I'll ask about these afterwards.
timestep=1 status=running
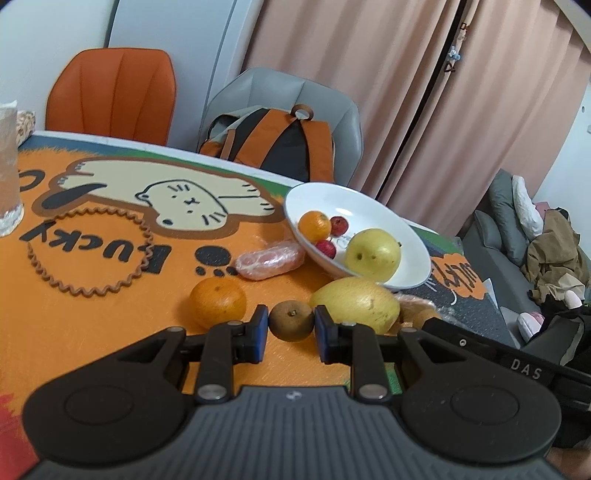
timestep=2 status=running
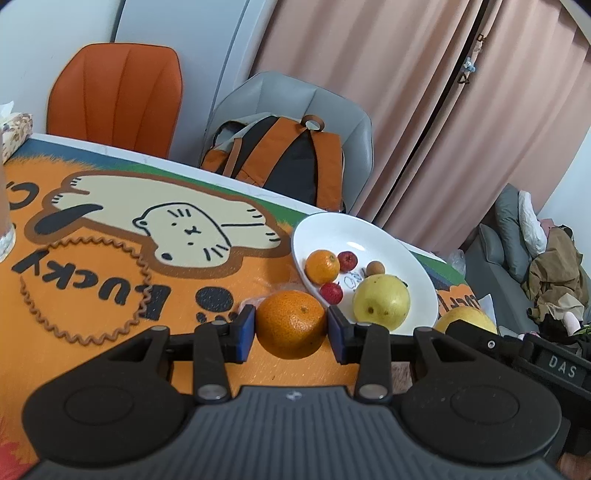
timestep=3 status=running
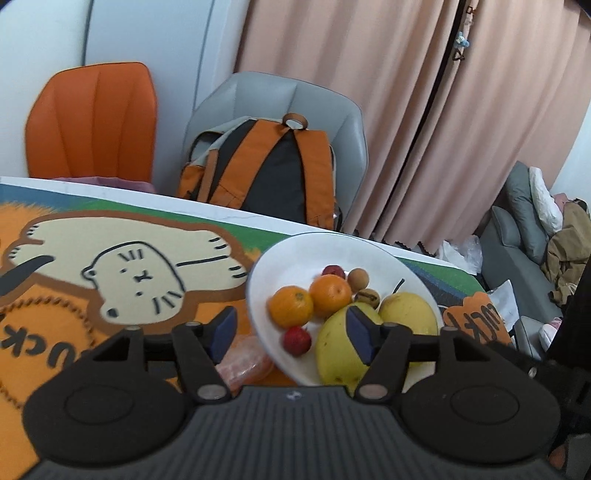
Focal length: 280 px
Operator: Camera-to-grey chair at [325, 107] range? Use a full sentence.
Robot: Looking through the camera, the grey chair at [325, 107] is about 654 mm away.
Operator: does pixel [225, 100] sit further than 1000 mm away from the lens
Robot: No.
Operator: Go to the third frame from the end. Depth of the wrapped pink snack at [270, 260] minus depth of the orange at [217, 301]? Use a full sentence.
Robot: Behind the orange at [217, 301], at a greater camera distance, sits the wrapped pink snack at [270, 260], by 70 mm.
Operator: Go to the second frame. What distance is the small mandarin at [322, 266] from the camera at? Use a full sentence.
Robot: From the lens, the small mandarin at [322, 266] is about 292 mm away.
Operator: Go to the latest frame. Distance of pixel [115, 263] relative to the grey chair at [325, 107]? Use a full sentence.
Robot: The straight-line distance between the grey chair at [325, 107] and pixel [115, 263] is 619 mm.
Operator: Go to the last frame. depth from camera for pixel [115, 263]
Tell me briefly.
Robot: The depth at pixel [115, 263] is 255 mm.
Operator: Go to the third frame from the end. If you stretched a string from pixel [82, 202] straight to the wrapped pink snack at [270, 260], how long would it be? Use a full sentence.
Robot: The 3D distance between pixel [82, 202] and the wrapped pink snack at [270, 260] comes to 241 mm.
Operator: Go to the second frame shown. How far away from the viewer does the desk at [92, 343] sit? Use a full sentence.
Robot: From the lens, the desk at [92, 343] is about 168 mm away.
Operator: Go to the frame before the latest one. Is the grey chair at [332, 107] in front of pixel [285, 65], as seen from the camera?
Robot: Yes.
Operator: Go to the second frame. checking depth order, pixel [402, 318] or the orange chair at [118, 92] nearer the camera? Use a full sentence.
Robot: Between pixel [402, 318] and the orange chair at [118, 92], the one closer to the camera is pixel [402, 318].
